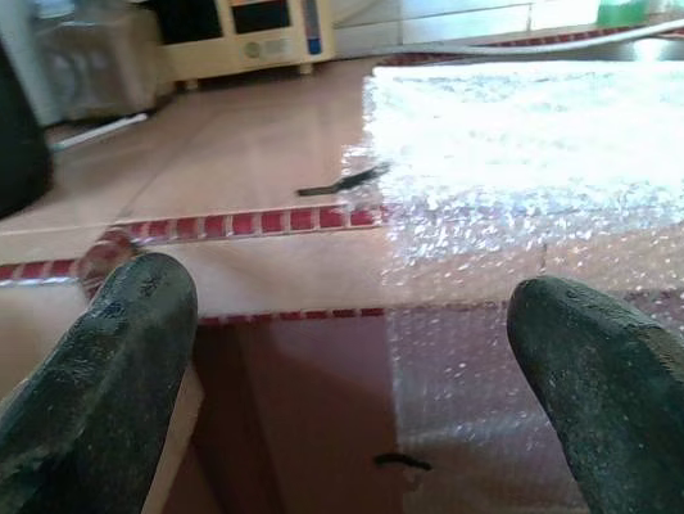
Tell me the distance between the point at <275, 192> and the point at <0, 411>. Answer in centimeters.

32.2

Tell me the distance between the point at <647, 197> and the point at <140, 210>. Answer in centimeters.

32.9

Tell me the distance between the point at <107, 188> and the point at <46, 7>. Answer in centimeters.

25.8

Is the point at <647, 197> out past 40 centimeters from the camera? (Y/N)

N.

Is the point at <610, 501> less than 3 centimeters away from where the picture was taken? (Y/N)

N.

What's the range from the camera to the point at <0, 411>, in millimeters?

58

